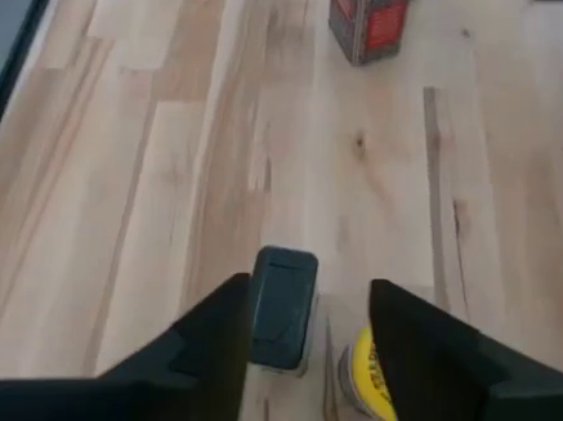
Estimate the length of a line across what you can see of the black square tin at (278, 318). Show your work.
Actual size ≈ 5.7 cm
Edges: (273, 368), (287, 249)
Apparent size = √((287 − 273)² + (368 − 249)²) = 120 px
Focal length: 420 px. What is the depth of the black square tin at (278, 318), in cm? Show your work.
Depth = focal length × actual size / apparent size = 420 × 5.7 / 120 = 19.9 cm
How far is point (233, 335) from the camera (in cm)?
7.8
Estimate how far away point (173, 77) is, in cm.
36.8
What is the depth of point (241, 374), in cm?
9.0
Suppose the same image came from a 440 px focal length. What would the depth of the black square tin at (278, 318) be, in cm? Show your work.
Depth = focal length × actual size / apparent size = 440 × 5.7 / 120 = 20.9 cm
